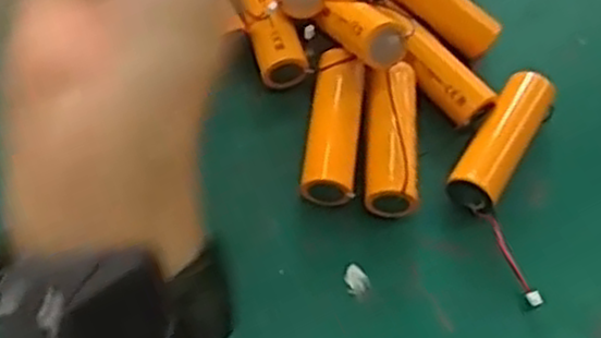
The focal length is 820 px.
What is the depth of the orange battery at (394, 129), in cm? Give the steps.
Edge pixels: (392, 66), (392, 217)
True size ≈ 6.6 cm
Apparent size = 217 - 66 = 151 px
Depth = focal length × true size / apparent size = 820 × 6.6 / 151 = 35.8 cm
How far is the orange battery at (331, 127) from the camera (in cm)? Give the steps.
Edge pixels: (340, 48), (325, 206)
True size ≈ 7.0 cm
Apparent size = √((340 - 325)² + (206 - 48)²) = 159 px
Depth = focal length × true size / apparent size = 820 × 7.0 / 159 = 36.1 cm
